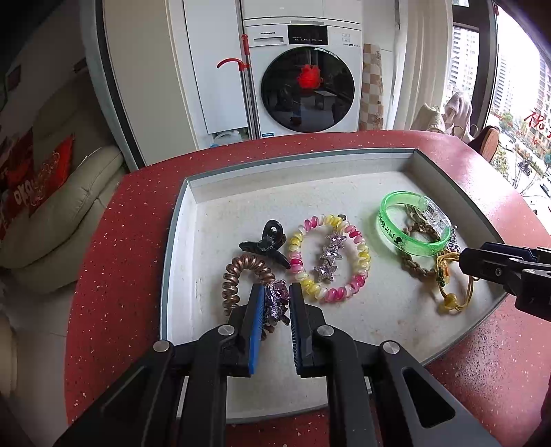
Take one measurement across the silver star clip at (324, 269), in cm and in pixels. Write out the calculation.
Real size ≈ 1.5 cm
Edges: (322, 262), (330, 281)
Size in the image = sqrt((330 - 322)^2 + (281 - 262)^2) = 21 px
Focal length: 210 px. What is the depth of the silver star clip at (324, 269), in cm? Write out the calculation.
Depth = focal length * real size / size in the image = 210 * 1.5 / 21 = 15.0 cm
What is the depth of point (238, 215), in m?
0.206
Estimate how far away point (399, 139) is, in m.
0.319
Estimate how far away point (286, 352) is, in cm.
12.1
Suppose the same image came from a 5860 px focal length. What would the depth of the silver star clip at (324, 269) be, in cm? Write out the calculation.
Depth = focal length * real size / size in the image = 5860 * 1.5 / 21 = 418.6 cm
